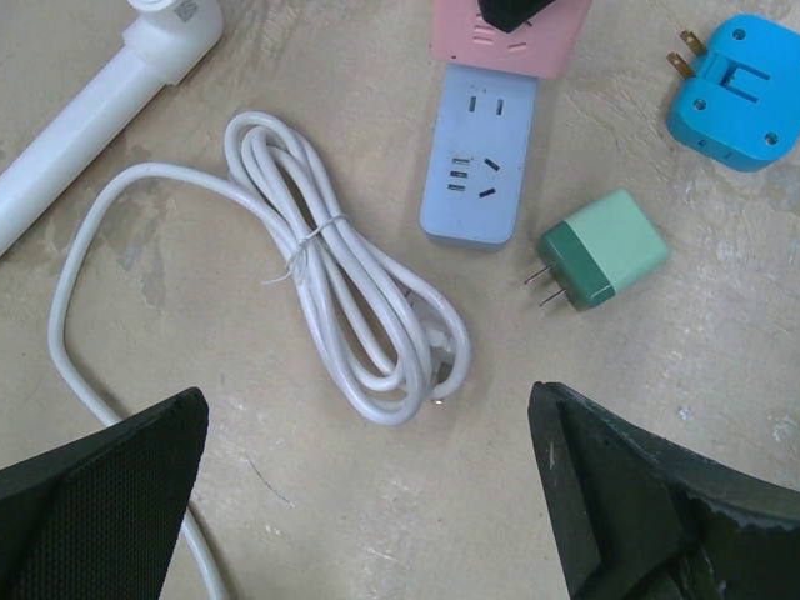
- Of the plug @ <759, 74> and the power strip @ <483, 130>, which is farther away from the fingertips on the gripper?
- The plug
- If the plug @ <759, 74> stays put, which way does the pink socket cube @ <530, 53> go to reach it, right or left?
- Right
- Would the fingertips move past the pink socket cube @ <530, 53> with the gripper advancing 300 mm? Reply YES or NO.
- YES
